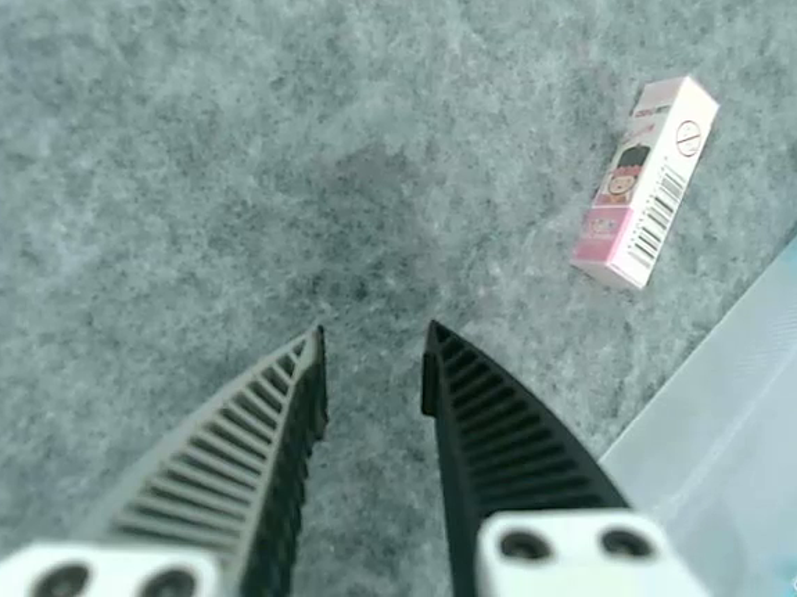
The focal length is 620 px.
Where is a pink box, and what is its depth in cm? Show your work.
Pixel: (647, 183)
Endpoints: (602, 281), (688, 77)
Size in the image = √((688 - 602)² + (281 - 77)²) = 221 px
Physical size ≈ 7.2 cm
Depth = focal length · physical size / size in the image = 620 · 7.2 / 221 = 20.2 cm
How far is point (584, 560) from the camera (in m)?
0.07
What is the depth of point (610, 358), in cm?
21.4
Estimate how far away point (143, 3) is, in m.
0.14
